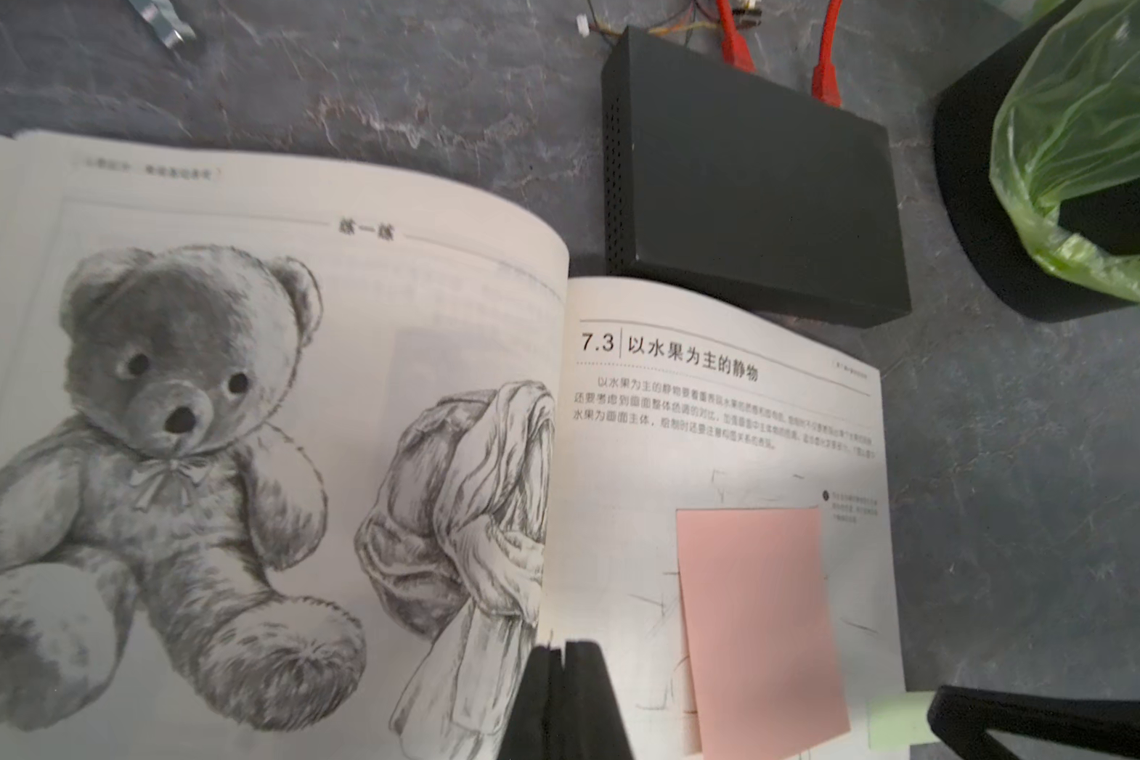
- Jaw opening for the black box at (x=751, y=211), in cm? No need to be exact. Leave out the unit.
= 11
